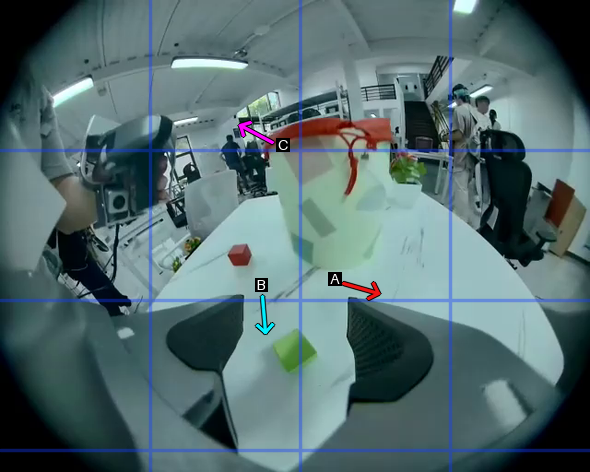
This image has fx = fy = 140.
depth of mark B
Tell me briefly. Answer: Relative to the camera, mark B sits at a depth of 142 millimetres.
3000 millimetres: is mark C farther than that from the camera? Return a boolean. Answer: True
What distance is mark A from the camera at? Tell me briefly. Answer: From the lens, mark A is about 160 millimetres away.
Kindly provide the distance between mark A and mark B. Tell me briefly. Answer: Mark B lies at a distance from mark A of about 151 millimetres.
